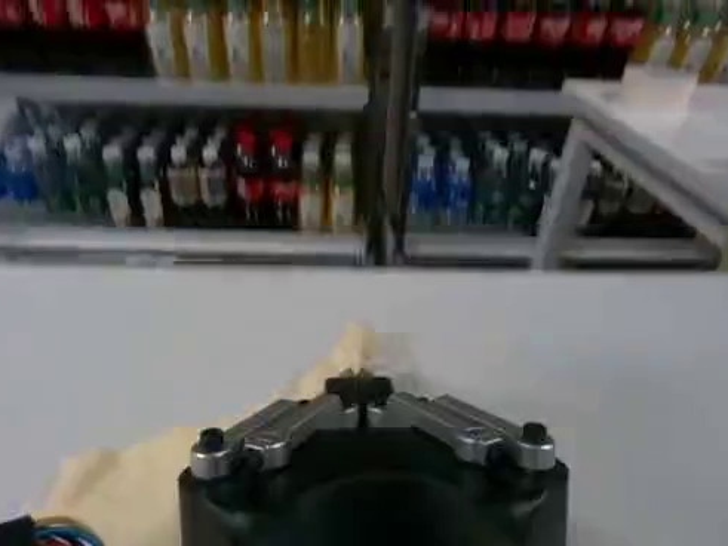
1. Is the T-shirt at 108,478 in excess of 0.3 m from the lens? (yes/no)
No.
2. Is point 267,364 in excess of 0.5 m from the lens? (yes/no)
No.
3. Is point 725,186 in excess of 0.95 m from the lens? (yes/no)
No.
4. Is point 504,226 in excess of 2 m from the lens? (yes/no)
No.
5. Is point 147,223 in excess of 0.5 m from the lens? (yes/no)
Yes.
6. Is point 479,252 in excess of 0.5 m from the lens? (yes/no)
Yes.
